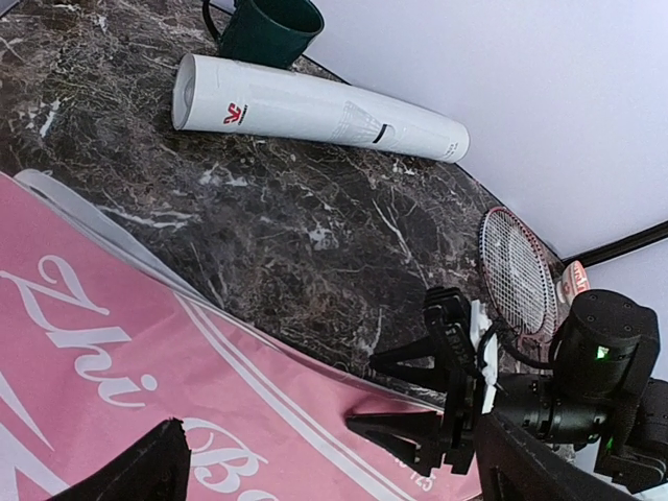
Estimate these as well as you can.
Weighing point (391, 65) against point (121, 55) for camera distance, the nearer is point (121, 55).
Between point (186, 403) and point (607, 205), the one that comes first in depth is point (186, 403).
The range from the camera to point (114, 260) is 21 centimeters.
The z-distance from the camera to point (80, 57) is 24 centimeters.
